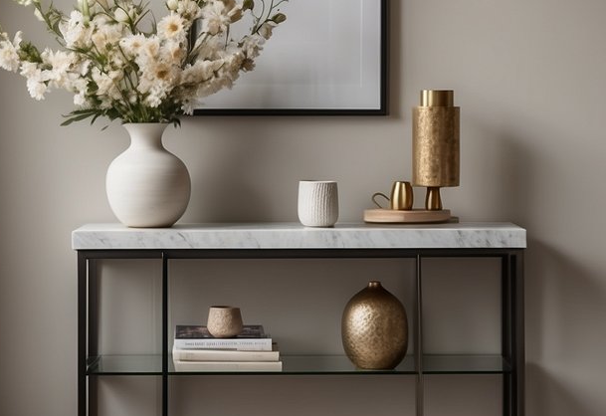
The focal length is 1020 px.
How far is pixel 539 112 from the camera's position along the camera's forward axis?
314 centimetres

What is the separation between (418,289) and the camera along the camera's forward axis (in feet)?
9.18

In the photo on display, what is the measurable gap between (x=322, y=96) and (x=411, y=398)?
0.96 meters

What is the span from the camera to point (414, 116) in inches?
118

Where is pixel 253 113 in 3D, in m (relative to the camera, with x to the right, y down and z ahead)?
(-0.15, -0.29, 3.08)

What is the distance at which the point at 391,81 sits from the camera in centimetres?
312

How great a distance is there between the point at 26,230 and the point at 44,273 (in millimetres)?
143

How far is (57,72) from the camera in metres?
2.72

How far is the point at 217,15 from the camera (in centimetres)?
278

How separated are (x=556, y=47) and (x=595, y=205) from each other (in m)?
0.50

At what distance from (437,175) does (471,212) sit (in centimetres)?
26

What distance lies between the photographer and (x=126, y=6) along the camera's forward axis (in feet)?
9.15

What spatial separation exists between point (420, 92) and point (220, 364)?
101cm

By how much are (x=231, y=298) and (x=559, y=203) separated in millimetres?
1045

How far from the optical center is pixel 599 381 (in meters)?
3.20

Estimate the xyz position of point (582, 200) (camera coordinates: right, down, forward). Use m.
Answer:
(0.85, -0.03, 3.17)

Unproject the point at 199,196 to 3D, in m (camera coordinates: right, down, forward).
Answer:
(-0.32, -0.04, 3.11)

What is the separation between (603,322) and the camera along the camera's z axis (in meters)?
3.19
